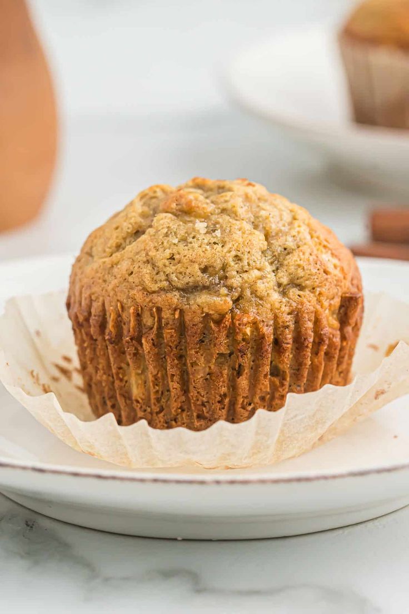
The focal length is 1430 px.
the spot at pixel (x=66, y=365) range from camera:
0.382 m
distance from camera to the muffin near (x=212, y=306):
0.331 m
range to the spot at pixel (x=113, y=308):
0.341 m
range the spot at pixel (x=113, y=308) to the muffin near (x=212, y=306):
0.025 m
the spot at pixel (x=374, y=472) vs the spot at pixel (x=283, y=266) nearer camera:
the spot at pixel (x=374, y=472)
